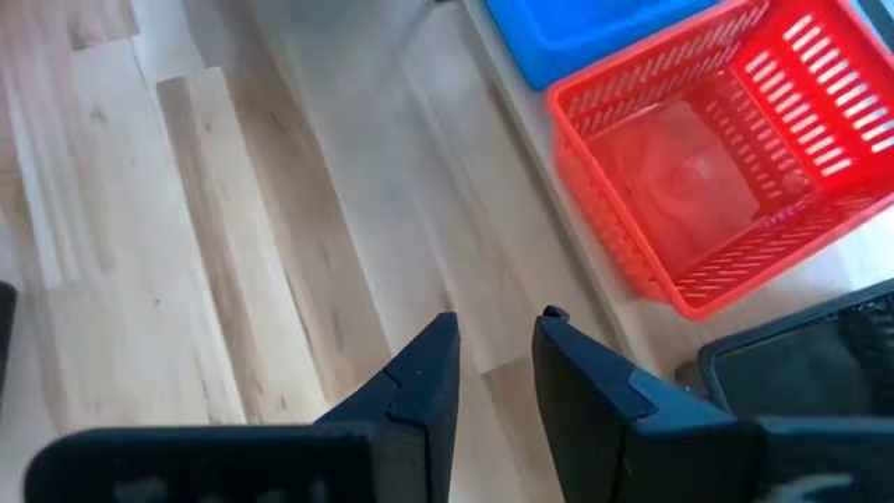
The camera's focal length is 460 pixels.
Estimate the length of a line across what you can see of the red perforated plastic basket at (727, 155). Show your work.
Real size ~ 11.5 cm
Opposite edges: (673, 26), (808, 255)
Size in pixels = sqrt((808 - 673)**2 + (255 - 26)**2) = 266 px
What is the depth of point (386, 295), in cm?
27.0
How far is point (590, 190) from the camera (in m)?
0.206
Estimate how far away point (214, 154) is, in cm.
28.2
